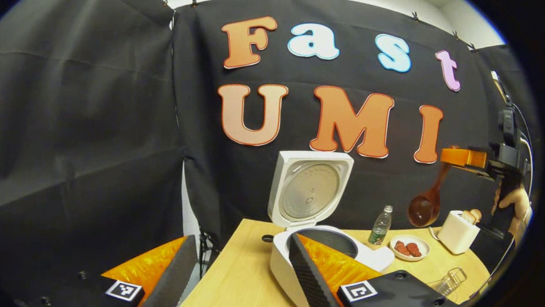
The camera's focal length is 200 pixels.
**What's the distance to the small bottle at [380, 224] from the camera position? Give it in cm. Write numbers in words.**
sixty-one centimetres

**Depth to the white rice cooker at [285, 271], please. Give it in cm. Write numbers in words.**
forty-one centimetres

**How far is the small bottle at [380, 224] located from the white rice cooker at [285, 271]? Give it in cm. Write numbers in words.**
forty-one centimetres

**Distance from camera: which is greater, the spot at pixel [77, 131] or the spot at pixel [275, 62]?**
the spot at pixel [275, 62]

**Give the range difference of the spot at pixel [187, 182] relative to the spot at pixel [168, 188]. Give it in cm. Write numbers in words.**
seventeen centimetres

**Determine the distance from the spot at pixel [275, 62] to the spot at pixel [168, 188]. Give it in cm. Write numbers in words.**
eighty-five centimetres

